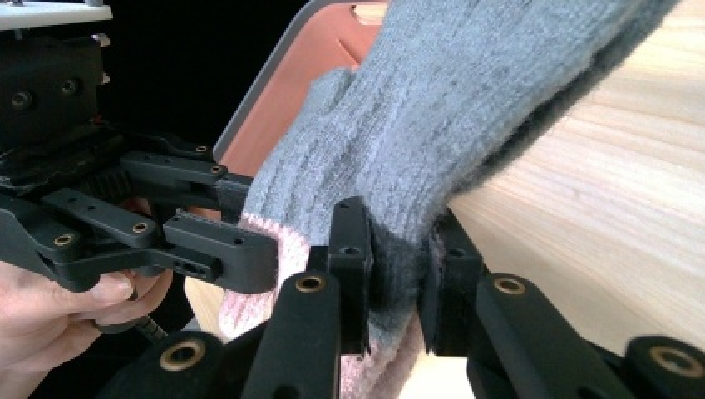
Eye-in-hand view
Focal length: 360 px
- For this image, determine the depth of point x=489, y=243. Use inches.
- Approximately 9.8 inches.
- Straight-line distance, point x=163, y=142 to point x=702, y=177, in inches?
- Approximately 11.1 inches.
- What depth would a depth sensor at the camera report for point x=82, y=300, in inches?
- Approximately 5.8 inches.
- What's the camera's distance to point x=143, y=293, in inches?
- Approximately 7.2 inches.
- From where the camera is, is point x=163, y=142 the more distant one compared to point x=323, y=100? Write 1 for yes and 0 for no.
- 1
- What is the depth value of point x=386, y=72, in inches?
- Approximately 4.4 inches.
